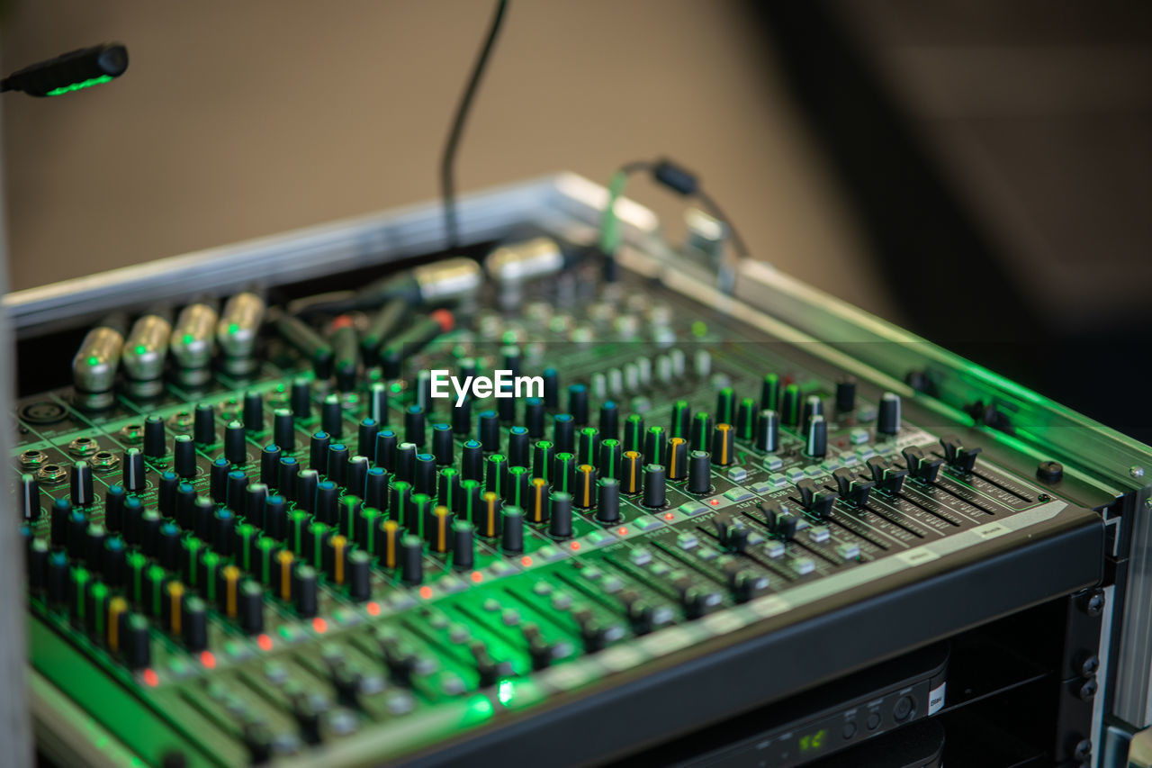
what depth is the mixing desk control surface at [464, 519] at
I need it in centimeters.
about 90.9 cm

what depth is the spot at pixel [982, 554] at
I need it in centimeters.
about 90.3 cm

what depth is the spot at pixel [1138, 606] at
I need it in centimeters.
about 96.0 cm

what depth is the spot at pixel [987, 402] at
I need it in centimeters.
about 102.0 cm

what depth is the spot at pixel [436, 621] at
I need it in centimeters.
about 84.7 cm

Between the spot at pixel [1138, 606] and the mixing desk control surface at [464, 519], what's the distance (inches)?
about 11.8 in

